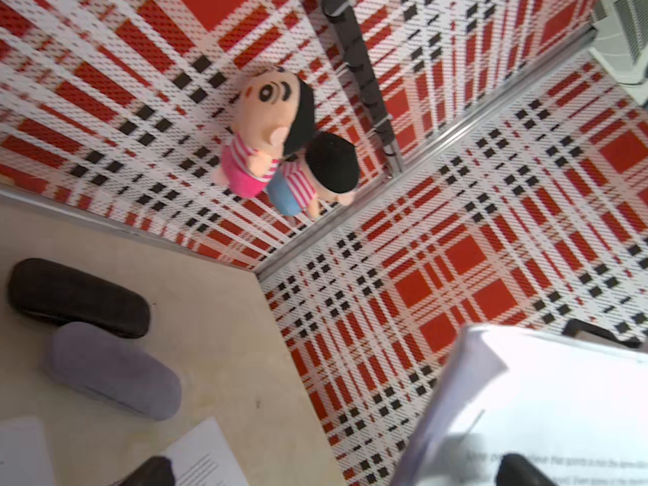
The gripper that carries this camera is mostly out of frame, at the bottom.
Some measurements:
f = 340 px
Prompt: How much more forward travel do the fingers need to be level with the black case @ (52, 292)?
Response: ~0.258 meters

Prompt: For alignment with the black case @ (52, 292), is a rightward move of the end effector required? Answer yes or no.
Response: no

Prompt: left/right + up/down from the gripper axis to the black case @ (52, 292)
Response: left by 0.301 meters / down by 0.088 meters

